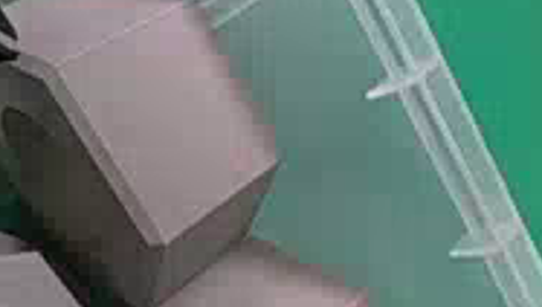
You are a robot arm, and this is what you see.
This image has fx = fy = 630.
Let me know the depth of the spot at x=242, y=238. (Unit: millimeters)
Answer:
219 millimeters.
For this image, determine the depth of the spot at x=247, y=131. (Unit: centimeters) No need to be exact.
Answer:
18 centimeters.
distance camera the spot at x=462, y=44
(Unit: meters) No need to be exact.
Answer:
0.39 meters.
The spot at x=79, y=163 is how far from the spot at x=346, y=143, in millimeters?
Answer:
71 millimeters.
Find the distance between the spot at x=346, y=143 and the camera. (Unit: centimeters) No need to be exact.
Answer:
17 centimeters.
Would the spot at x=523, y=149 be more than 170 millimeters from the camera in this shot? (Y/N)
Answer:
Y.
